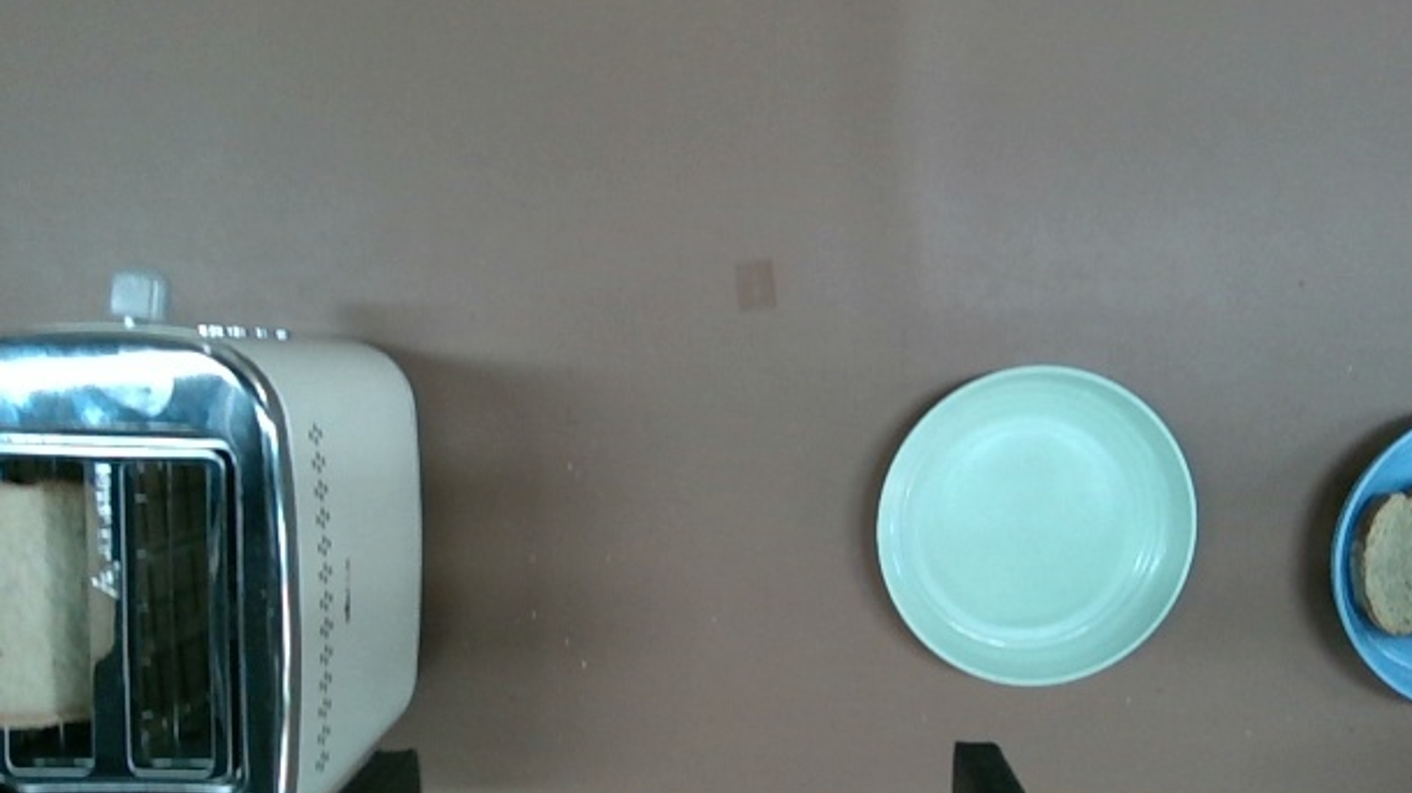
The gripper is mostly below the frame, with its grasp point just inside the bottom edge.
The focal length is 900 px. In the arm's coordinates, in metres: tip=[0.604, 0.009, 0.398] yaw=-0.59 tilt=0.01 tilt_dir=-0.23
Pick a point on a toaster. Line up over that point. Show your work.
Toaster: pixel (214, 511)
Spot straight below the gripper: (730, 470)
Offset right in the picture ≈ -0.219 m
Offset up in the picture ≈ 0.012 m (as if seen from straight overhead; perspective puts the point's pixel below the landing spot)
Picture right, in the arm's axes = (cos(yaw), sin(yaw)) = (cos(-0.59), sin(-0.59)) = (0.831, -0.556)
Picture up, in the arm's axes = (-sin(yaw), cos(yaw)) = (0.556, 0.831)
Move = offset right × picture right + offset up × picture up = -0.219 × (0.831, -0.556) + 0.012 × (0.556, 0.831) = (-0.175, 0.132) m
Goal = tip + move = (0.604, 0.009) + (-0.175, 0.132) = (0.429, 0.141) m
Length of the move = √((-0.175)² + 0.132²) = 0.219 m
Lined up already (within 0.02 m)? 0.219 ≥ 0.02, so no
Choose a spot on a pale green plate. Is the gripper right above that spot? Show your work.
Pale green plate: pixel (1037, 497)
Spot straight below the gripper: (730, 470)
Offset right in the picture ≈ 0.194 m
Offset up in the picture ≈ -0.022 m
Picture right, in the arm's axes = (cos(yaw), sin(yaw)) = (cos(-0.59), sin(-0.59)) = (0.831, -0.556)
Picture up, in the arm's axes = (-sin(yaw), cos(yaw)) = (0.556, 0.831)
Move = offset right × picture right + offset up × picture up = 0.194 × (0.831, -0.556) + (-0.022) × (0.556, 0.831) = (0.149, -0.126) m
Goal = tip + move = (0.604, 0.009) + (0.149, -0.126) = (0.753, -0.117) m
Length of the move = √(0.149² + (-0.126)²) = 0.195 m
Lined up (within 0.02 m)? 0.195 ≥ 0.02, so no
